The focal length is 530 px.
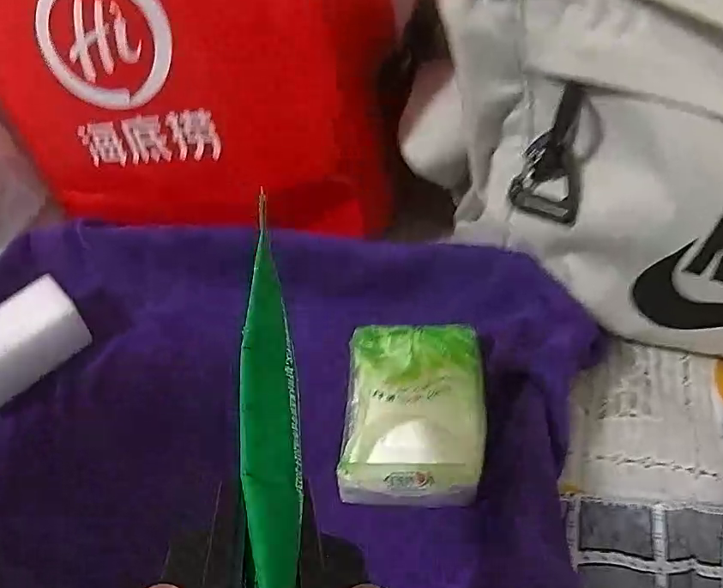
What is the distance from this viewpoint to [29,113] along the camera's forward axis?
0.875 feet

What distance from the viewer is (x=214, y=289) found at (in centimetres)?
28.7

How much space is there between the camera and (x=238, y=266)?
28.0cm

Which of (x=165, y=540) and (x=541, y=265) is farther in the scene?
(x=541, y=265)

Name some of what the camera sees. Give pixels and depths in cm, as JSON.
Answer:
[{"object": "towel", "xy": [100, 462], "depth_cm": 22.1}, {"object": "cream Nike bag", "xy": [683, 161], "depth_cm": 18.3}, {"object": "green tissue pack", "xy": [413, 415], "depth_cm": 19.6}, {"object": "white sponge block", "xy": [19, 341], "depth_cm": 24.0}, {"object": "red paper bag", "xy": [167, 32], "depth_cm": 21.1}, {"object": "flat green packet", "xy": [268, 394], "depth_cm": 9.5}]

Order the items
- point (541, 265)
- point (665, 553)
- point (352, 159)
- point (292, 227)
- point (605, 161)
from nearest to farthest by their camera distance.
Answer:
point (665, 553), point (605, 161), point (541, 265), point (352, 159), point (292, 227)

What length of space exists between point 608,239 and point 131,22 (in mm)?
235

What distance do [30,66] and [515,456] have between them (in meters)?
0.313

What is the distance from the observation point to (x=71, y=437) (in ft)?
0.760

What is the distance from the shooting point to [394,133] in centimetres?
29.3

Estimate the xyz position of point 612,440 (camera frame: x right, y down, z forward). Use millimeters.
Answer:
(116, 61, 213)

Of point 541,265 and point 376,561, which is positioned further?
point 541,265

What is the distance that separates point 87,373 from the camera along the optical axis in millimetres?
261

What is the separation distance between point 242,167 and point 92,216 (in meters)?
0.135

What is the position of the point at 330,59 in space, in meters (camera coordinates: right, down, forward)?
(-0.010, -0.103, 0.215)

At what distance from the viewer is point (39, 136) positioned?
280 millimetres

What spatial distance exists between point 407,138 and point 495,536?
0.618ft

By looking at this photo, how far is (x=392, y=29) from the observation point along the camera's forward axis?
276 millimetres
